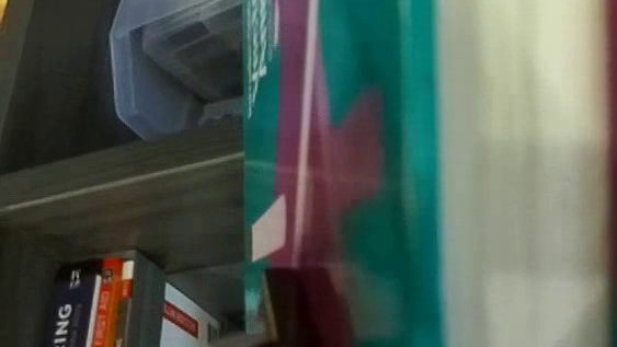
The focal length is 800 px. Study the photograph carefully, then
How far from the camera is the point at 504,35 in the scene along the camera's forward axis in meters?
0.067

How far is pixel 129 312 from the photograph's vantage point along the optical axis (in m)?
0.475

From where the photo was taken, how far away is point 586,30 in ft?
0.220

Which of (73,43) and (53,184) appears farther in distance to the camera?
(73,43)

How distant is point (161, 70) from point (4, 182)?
8.47 inches

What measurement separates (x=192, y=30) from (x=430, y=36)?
567mm

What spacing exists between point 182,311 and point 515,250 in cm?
48.2

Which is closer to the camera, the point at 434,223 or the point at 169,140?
the point at 434,223

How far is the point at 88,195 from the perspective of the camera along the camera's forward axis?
439 mm

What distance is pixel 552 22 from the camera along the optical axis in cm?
6.7

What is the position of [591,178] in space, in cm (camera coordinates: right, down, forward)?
(2.2, 0.1, 6.7)

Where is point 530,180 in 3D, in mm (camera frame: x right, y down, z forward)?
(17, 1, 67)

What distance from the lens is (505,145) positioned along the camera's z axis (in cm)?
6.7

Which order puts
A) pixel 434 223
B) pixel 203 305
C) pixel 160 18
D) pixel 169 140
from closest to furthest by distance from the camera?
pixel 434 223, pixel 169 140, pixel 203 305, pixel 160 18

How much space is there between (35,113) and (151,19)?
0.135 m

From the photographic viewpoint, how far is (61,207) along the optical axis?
452 millimetres

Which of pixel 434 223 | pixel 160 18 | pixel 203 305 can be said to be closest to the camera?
pixel 434 223

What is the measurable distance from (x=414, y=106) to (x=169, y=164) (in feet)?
1.201

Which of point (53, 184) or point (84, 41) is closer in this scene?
point (53, 184)

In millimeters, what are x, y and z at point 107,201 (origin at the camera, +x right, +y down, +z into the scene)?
(-113, 16, 445)

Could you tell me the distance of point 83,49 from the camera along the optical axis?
59.9 centimetres

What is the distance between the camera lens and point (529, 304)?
0.066 metres

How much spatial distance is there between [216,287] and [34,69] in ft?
0.632
